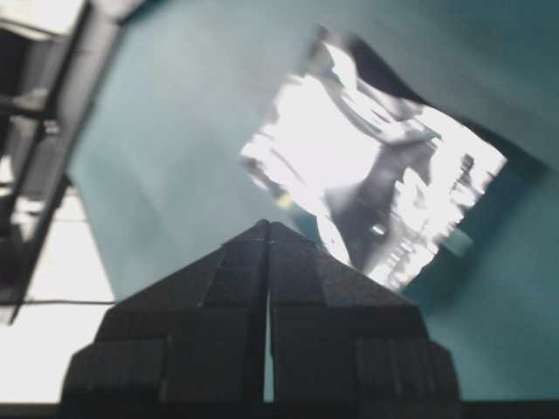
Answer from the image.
camera proximity the foil at (372, 165) vs the surface at (350, 302) = surface at (350, 302)
the surface at (504, 271) distance from viewpoint (millimeters) = 268
dist the surface at (495, 79) to the foil at (372, 165) (millimeters) = 83
estimated 3D distance, the surface at (79, 156) to the surface at (410, 219) (millimeters) = 511
spatial distance the surface at (504, 271) to the surface at (350, 302) (millimeters) = 201
range to the surface at (410, 219) (millimeters) = 311
the surface at (369, 331)–the surface at (364, 299) distance (millimeters) = 12
